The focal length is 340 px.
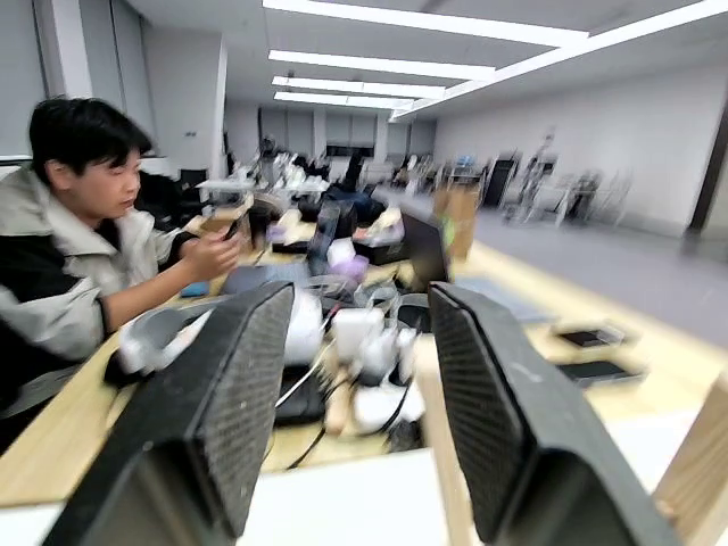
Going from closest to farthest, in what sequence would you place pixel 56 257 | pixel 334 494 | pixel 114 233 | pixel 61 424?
pixel 334 494 < pixel 61 424 < pixel 56 257 < pixel 114 233

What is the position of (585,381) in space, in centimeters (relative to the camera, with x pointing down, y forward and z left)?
(16.3, 56.7, -36.7)

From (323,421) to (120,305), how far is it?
54.8cm

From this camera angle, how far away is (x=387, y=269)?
117.1 centimetres

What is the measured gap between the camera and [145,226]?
3.197 ft

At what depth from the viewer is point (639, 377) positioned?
0.586 meters

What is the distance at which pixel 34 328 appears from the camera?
0.643 meters

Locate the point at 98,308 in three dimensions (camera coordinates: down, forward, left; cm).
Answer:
(5.4, 69.7, 53.1)

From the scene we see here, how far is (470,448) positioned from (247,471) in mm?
44

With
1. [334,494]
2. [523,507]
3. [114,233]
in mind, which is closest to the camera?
[523,507]

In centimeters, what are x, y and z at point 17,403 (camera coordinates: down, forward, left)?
(26.2, 73.3, 74.2)

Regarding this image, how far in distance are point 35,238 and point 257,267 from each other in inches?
21.16

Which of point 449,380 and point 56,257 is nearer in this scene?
point 449,380

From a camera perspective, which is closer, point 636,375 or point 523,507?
point 523,507

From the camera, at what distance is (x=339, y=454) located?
42.7 centimetres

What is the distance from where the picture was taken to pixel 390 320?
573mm

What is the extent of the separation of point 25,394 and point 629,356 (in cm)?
124.8

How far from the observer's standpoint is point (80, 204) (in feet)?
2.532

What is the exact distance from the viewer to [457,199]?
4.294 feet

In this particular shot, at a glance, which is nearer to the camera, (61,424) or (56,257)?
(61,424)

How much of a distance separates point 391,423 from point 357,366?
0.121 metres

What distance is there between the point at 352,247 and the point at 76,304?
0.696 m

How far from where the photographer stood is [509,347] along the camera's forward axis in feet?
0.213
